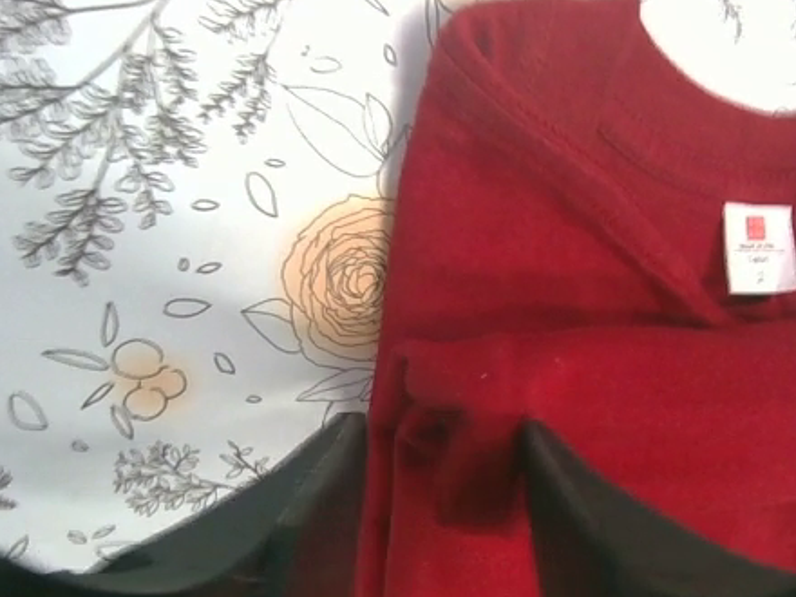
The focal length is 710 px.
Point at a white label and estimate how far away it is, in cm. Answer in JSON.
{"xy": [758, 232], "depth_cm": 20.4}
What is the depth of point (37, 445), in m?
0.14
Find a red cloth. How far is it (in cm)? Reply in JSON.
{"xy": [787, 422], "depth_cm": 18.9}
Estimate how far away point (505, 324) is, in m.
0.17
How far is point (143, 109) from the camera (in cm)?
12.9
